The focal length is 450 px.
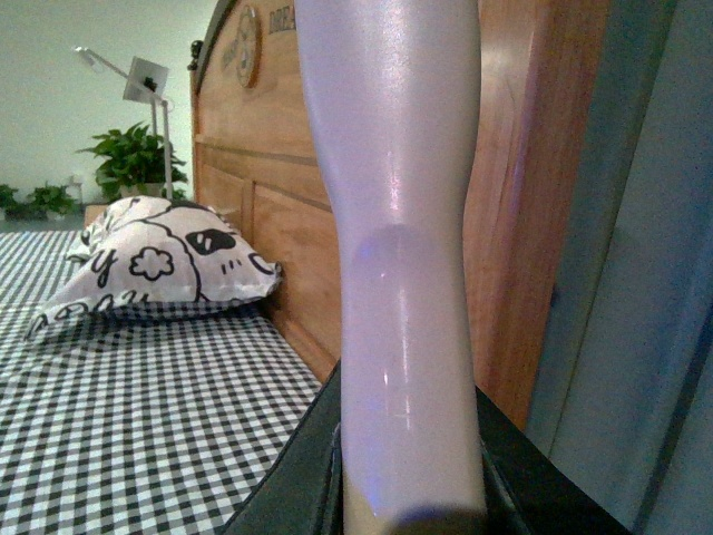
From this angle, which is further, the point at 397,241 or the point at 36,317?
the point at 36,317

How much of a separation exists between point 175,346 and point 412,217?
74.2cm

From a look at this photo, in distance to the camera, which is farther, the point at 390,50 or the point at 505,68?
the point at 505,68

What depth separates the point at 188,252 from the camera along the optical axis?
0.79m

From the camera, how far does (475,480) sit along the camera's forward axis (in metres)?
0.07

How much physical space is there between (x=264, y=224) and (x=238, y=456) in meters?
0.49

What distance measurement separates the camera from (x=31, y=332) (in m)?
0.71

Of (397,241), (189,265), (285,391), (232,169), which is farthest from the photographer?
(232,169)

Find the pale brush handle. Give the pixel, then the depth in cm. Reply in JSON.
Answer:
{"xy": [396, 223], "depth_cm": 7.9}

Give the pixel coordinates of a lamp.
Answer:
(144, 85)

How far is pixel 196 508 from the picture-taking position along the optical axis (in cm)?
41.4

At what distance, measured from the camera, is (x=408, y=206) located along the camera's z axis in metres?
0.08

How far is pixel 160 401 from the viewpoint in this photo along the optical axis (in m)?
0.57

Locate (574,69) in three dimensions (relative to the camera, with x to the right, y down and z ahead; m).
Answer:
(0.133, -0.124, 0.268)

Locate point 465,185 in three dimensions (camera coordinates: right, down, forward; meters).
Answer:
(0.021, -0.017, 0.087)

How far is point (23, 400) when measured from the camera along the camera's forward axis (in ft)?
1.84

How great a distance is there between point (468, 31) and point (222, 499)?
45.7cm

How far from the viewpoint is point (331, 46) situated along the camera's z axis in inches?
3.60

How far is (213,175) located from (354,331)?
4.103ft
